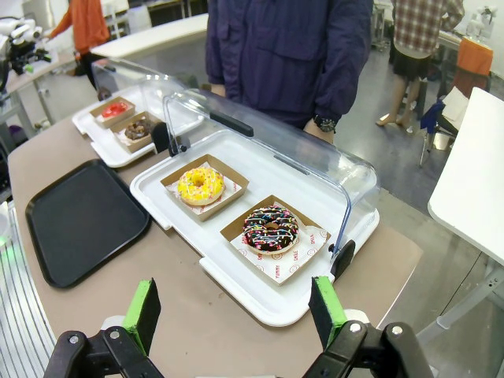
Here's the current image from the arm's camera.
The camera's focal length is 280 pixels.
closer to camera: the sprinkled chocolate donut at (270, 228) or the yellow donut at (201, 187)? the sprinkled chocolate donut
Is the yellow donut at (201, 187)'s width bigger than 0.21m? no
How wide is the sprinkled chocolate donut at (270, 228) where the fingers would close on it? approximately 0.091m
